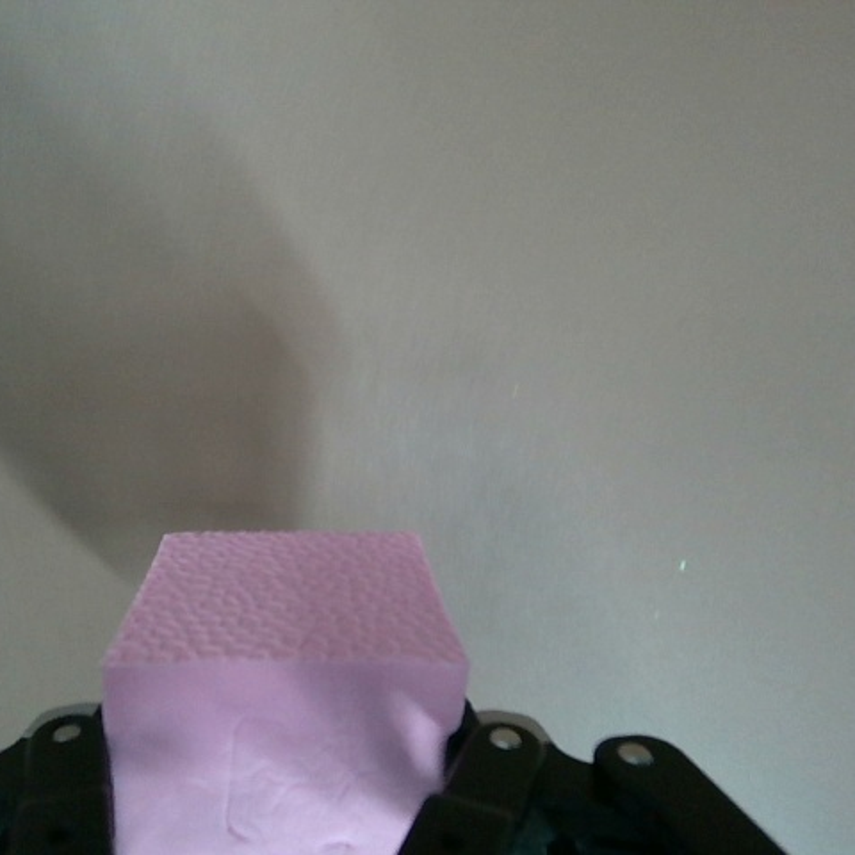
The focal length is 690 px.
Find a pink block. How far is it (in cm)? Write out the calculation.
Position in the image: (287, 667)
Edges: (105, 693), (464, 693)
Size in the image = 464 - 105 = 359 px
Physical size ≈ 5.6 cm
Depth = focal length × physical size / size in the image = 690 × 5.6 / 359 = 10.8 cm
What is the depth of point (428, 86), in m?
0.18
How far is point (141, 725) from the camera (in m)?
0.11
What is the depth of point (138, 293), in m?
0.19
